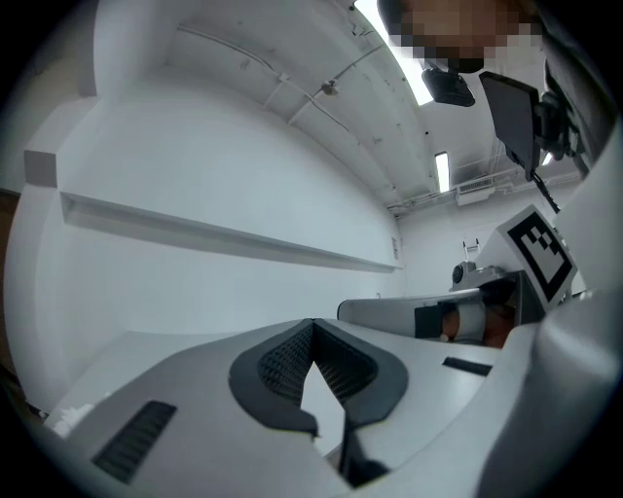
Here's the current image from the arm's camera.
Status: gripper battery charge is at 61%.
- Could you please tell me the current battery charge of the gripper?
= The gripper's battery charge is at 61%.
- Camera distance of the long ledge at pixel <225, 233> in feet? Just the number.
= 3.3
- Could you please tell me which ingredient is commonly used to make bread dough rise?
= Yeast
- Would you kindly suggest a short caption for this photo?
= Gripper view of a white-walled room
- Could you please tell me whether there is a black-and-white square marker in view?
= Yes, there is.
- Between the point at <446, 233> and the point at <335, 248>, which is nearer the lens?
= point at <335, 248>
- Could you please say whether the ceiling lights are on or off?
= They are on.
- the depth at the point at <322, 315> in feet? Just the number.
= 5.0
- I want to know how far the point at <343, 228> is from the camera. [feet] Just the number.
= 5.9
